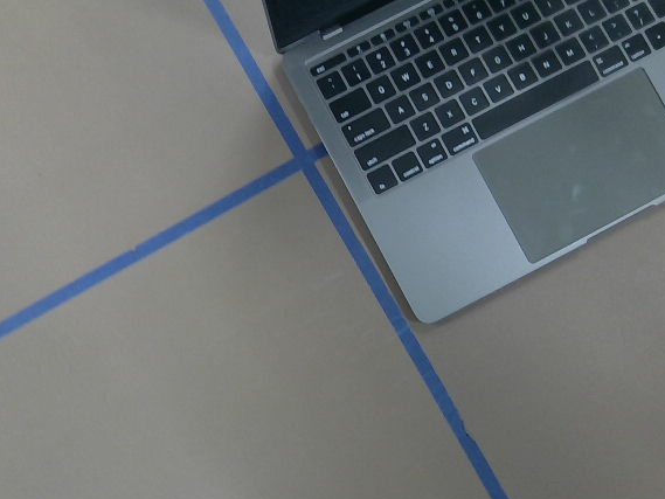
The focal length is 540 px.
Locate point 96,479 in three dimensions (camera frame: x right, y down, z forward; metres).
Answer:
(-0.156, 0.152, 0.349)

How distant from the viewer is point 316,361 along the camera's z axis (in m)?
0.362

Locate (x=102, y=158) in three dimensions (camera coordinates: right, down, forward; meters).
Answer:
(-0.157, -0.062, 0.368)

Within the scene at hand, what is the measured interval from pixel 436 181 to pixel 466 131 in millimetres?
40

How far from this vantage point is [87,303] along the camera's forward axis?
14.14 inches

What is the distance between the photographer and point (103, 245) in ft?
1.191

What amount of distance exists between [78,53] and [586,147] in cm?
35.4

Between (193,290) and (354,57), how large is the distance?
0.633 ft

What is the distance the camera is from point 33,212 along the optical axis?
14.29 inches

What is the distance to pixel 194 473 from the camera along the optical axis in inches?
13.87

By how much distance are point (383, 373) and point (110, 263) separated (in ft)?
0.651

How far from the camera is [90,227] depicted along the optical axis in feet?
1.193

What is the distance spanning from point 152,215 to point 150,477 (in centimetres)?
17.4

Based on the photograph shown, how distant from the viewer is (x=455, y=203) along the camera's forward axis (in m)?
0.368

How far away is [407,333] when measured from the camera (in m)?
0.365

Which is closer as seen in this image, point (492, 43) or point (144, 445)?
point (144, 445)

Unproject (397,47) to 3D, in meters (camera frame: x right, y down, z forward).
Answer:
(0.045, -0.138, 0.376)

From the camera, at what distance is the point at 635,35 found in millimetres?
383

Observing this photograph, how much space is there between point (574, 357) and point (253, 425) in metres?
0.221
